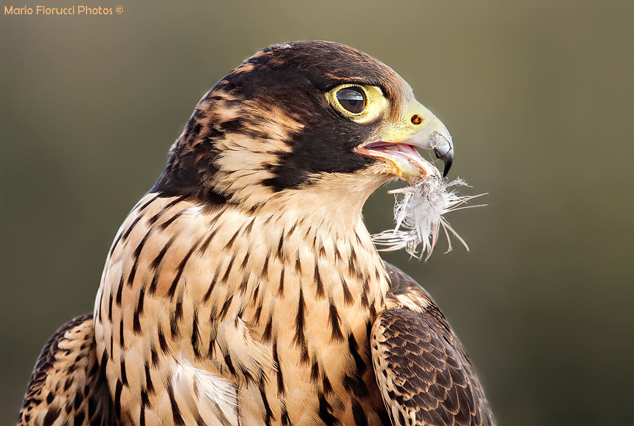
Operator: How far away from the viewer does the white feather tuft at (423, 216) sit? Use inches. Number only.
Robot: 8.9
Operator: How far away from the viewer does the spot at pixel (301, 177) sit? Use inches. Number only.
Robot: 8.4
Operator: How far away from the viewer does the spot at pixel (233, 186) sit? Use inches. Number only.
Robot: 8.4
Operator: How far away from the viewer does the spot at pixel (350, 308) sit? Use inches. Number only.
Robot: 8.8
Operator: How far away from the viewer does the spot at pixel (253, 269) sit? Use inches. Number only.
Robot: 8.5
